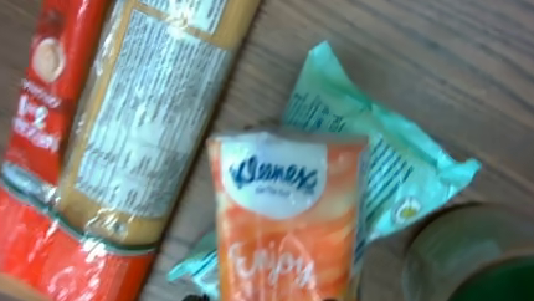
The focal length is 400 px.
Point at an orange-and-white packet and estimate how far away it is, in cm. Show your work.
Location: (287, 177)
Edges: (217, 231), (360, 239)
Size in the image = √((360 - 217)² + (239 - 231)²) = 143 px
Real size ≈ 4.8 cm
Distance from the camera = focal length × real size / size in the image = 400 × 4.8 / 143 = 13.4 cm
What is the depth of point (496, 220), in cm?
15.6
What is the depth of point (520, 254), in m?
0.122
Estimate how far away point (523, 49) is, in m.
0.164
